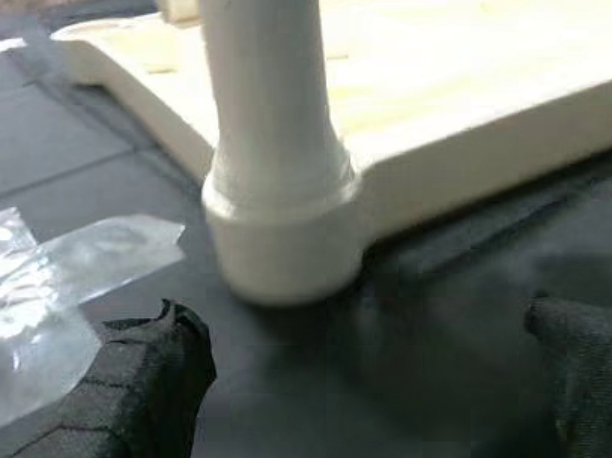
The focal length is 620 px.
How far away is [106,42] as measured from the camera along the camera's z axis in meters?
0.388

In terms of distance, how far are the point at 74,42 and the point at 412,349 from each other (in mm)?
333

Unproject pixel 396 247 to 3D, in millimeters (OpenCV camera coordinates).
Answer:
(30, 6, 203)

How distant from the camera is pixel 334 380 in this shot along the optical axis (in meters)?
0.154

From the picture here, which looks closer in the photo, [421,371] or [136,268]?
[421,371]

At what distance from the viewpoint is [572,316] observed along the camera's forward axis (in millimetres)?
91

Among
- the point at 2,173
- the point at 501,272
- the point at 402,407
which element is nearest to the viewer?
the point at 402,407

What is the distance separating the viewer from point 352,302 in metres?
0.182

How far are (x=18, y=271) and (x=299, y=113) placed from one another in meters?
0.120

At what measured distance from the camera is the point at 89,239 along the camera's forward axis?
231 mm

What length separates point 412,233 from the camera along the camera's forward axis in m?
0.209

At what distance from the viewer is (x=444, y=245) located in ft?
0.661

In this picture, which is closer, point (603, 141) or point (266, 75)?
point (266, 75)

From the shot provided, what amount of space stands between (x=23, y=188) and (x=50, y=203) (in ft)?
0.089

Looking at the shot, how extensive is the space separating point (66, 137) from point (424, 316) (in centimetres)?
24.8

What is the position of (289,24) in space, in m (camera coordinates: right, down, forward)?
(-0.004, -0.050, 0.153)

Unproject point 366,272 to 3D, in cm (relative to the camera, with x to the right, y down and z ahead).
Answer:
(1.9, 1.4, 19.5)

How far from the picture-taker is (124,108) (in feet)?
1.195

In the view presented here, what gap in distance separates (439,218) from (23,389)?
0.141m

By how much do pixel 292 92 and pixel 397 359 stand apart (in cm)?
7.5

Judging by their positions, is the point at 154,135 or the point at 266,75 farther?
the point at 154,135

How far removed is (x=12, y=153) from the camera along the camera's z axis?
12.92 inches

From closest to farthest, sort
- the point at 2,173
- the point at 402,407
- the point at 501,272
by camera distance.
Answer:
1. the point at 402,407
2. the point at 501,272
3. the point at 2,173
